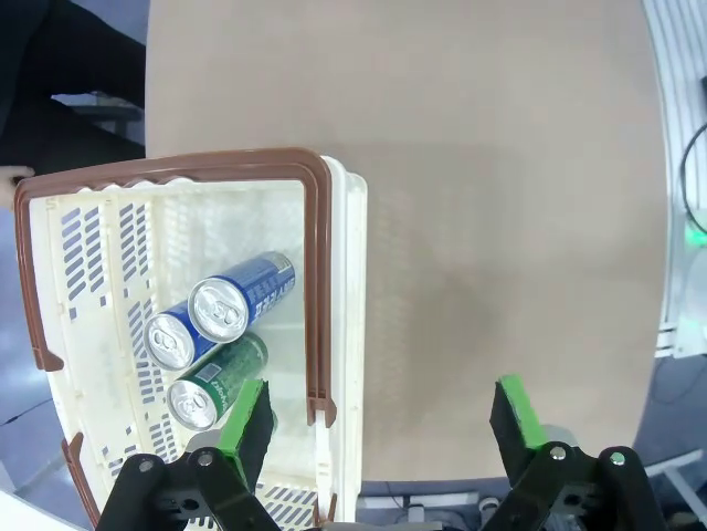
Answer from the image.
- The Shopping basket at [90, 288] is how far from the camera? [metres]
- Somewhere near 0.324 m.
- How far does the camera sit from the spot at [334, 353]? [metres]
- Roughly 0.223 m from the viewpoint.
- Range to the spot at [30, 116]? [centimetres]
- Its depth is about 50.7 cm.
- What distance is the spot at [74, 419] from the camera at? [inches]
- It's roughly 11.2 in from the lens.
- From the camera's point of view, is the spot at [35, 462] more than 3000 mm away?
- no
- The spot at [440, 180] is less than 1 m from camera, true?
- yes
